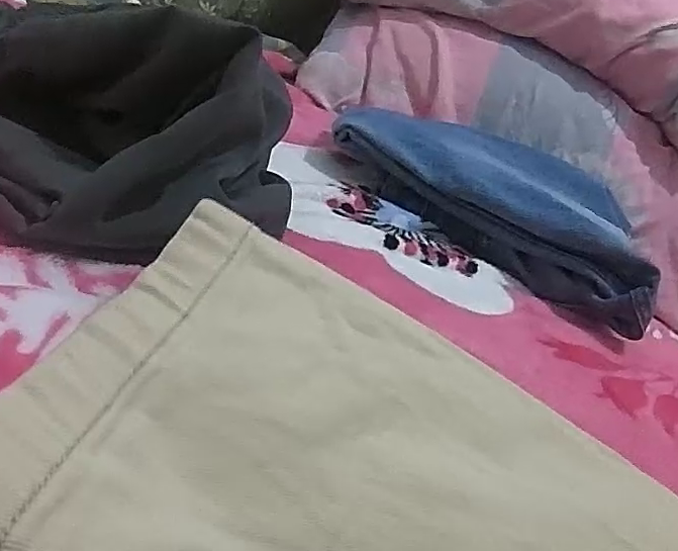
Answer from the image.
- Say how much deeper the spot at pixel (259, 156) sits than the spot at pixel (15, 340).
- 5.0 inches
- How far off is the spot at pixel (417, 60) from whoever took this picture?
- 30.0 inches
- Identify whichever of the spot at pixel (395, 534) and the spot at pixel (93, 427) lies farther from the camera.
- the spot at pixel (395, 534)
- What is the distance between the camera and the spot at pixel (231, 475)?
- 6.0 inches
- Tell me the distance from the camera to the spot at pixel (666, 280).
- 27.6 inches
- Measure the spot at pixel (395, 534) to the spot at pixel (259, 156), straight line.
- 8.0 inches
